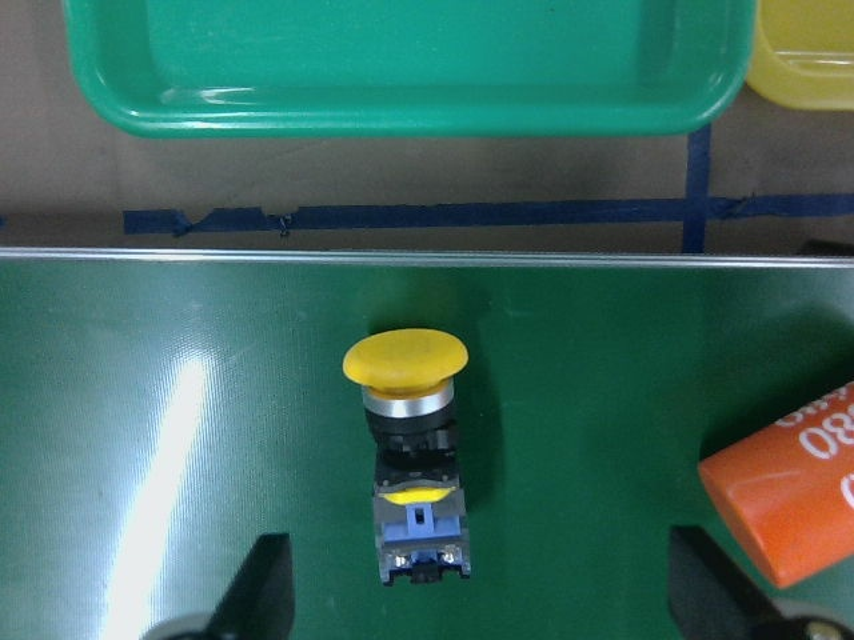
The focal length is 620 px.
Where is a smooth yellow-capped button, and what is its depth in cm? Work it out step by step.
Pixel: (404, 363)
Opposite edges: (343, 363), (466, 363)
Apparent span = 466 - 343 = 123 px
Physical span ≈ 4.0 cm
Depth = focal length · physical span / apparent span = 620 · 4.0 / 123 = 20.2 cm
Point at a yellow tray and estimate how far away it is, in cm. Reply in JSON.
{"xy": [802, 66], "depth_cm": 24.0}
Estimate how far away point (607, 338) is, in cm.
21.7
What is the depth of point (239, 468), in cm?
22.4
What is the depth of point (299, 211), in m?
0.267
